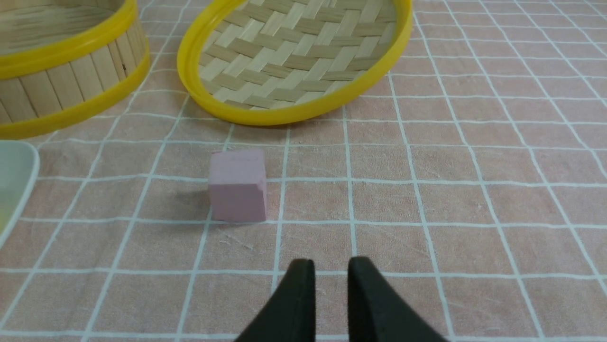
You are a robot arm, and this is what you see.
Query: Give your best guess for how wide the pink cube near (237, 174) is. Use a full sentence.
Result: The width across the pink cube near (237, 174) works out to 3.6 cm.
